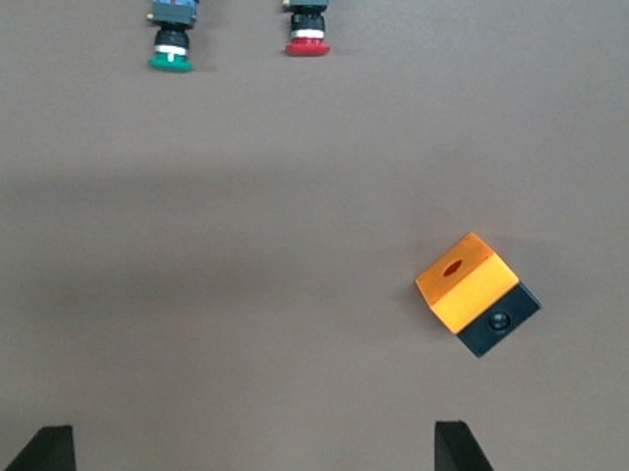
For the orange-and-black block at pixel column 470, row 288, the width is 9.1cm.
